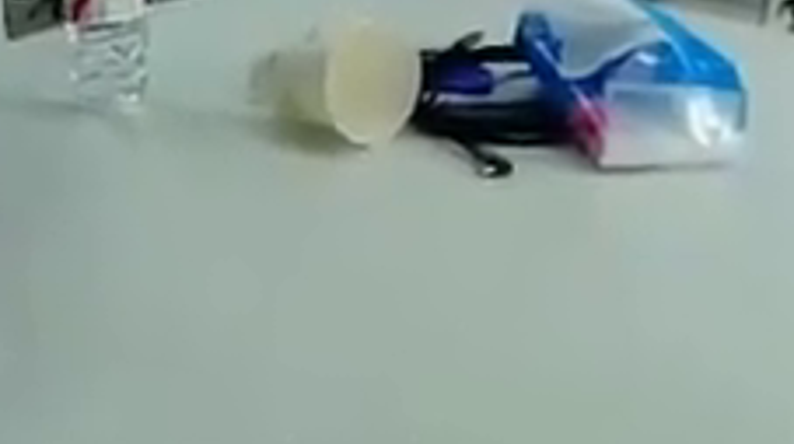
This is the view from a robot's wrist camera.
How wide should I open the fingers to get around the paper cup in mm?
89mm.

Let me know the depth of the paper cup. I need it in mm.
401mm.

